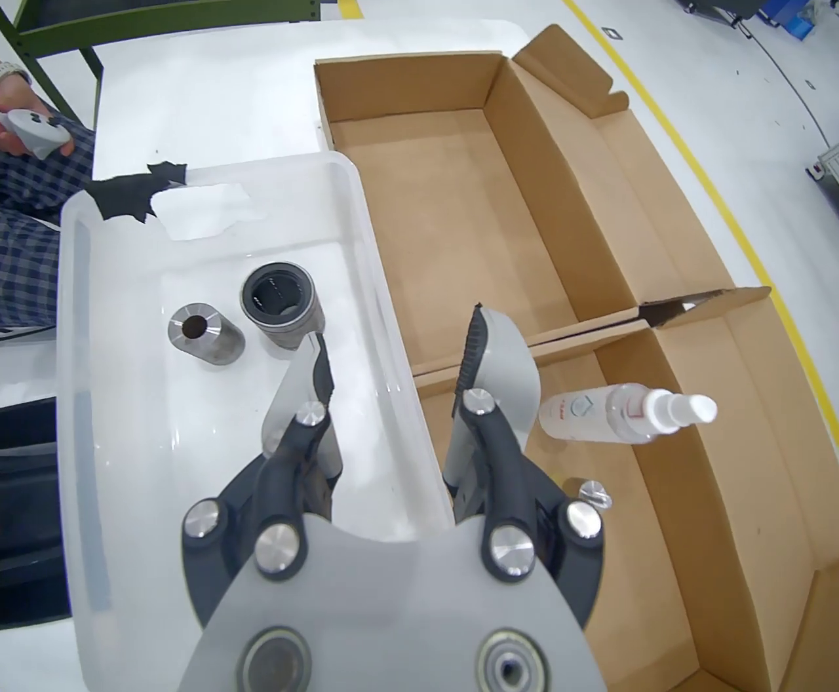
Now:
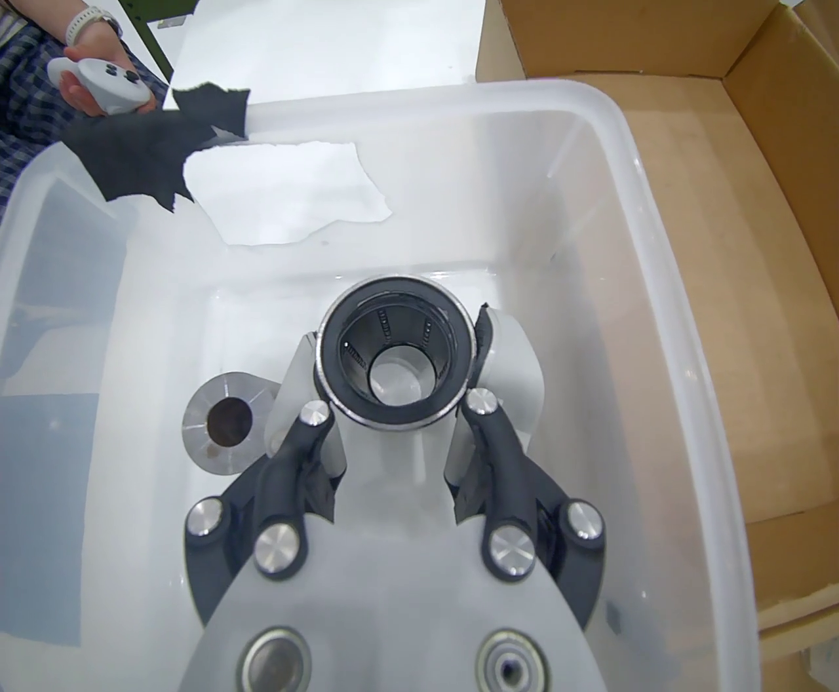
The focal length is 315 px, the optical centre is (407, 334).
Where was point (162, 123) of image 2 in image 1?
[143, 180]
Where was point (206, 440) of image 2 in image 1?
[183, 338]
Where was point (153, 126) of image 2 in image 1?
[138, 182]
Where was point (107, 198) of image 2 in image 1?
[104, 218]
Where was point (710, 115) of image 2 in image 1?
[471, 134]
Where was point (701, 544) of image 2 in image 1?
[381, 312]
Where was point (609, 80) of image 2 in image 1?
[407, 118]
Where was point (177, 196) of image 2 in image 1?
[147, 214]
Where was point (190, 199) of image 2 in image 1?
[154, 215]
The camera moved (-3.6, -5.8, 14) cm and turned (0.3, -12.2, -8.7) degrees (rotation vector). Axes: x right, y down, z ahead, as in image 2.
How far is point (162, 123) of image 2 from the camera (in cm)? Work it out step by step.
Match in image 1: (143, 180)
Lens distortion: too large to triangulate
Depth by eye: about 9.4 cm
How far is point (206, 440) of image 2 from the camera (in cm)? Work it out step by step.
Match in image 1: (183, 338)
Lens distortion: small
With the camera's turn undone = (183, 338) rotated by (-0.3, 12.2, 8.7) degrees = (273, 314)
Disparity in y = 314 - 440 = -126 px
Pixels from centre = 314 - 334 = -20 px
Depth = (focal length * move down - pixels from centre * move ahead) / disparity = (315 * (-5.8) - (-20) * 14) / (-126) = (-1827 - (-280)) / (-126) = -1547 / (-126) = 12.3 cm
